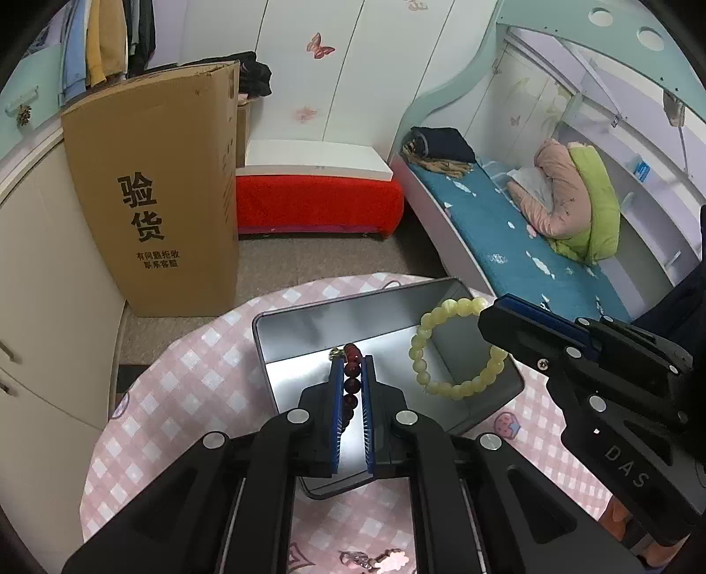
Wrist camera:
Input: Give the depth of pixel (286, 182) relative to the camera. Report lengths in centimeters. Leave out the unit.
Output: 100.0
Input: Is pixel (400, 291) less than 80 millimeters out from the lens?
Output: no
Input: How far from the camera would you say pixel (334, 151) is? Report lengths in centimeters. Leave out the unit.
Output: 117.1
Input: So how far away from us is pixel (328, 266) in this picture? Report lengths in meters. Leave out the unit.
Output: 1.248
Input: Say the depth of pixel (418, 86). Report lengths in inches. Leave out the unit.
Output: 41.6
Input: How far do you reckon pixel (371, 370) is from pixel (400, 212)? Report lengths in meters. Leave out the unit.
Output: 1.283
